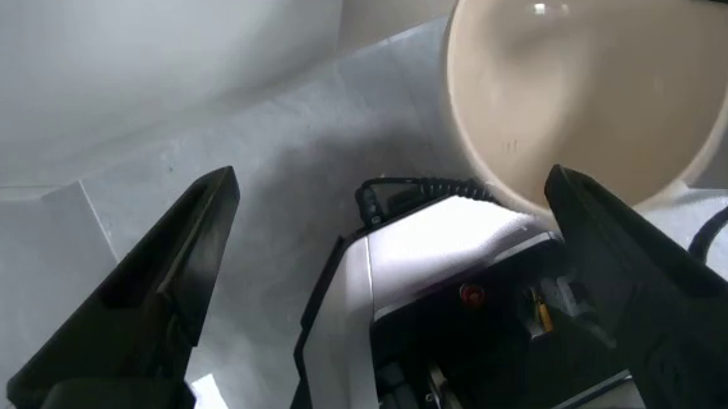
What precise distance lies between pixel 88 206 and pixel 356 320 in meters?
0.476

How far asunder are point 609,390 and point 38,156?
674mm

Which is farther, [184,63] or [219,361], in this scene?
[219,361]

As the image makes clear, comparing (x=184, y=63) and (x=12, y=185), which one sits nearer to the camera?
(x=184, y=63)

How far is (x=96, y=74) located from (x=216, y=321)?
54.0 centimetres

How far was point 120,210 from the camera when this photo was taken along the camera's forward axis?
0.674 meters

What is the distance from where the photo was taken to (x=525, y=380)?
547 millimetres

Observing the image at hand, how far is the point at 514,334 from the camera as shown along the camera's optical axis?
1.852 feet

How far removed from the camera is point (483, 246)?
0.515 metres

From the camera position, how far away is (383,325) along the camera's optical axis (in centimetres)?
51.5

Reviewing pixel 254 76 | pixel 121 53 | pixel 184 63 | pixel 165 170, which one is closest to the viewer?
pixel 121 53

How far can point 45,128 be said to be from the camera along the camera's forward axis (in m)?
0.322

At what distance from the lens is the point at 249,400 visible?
747mm

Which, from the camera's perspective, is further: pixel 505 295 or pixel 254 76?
pixel 505 295

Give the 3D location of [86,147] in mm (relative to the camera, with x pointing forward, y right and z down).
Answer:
(419, -281, -57)

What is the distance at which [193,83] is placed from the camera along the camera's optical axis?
36.5cm

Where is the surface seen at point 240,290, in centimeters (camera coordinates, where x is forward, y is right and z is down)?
(72.2, -21.3, 14.9)

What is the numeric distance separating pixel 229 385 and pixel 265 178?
0.373 meters

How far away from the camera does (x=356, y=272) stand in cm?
49.1

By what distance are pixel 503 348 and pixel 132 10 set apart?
0.547m

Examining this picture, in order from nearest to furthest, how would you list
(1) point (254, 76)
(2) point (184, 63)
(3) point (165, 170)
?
(2) point (184, 63) < (1) point (254, 76) < (3) point (165, 170)

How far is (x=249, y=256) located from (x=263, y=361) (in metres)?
0.191

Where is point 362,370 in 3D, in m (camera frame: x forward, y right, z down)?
(0.507, -0.002, 0.200)
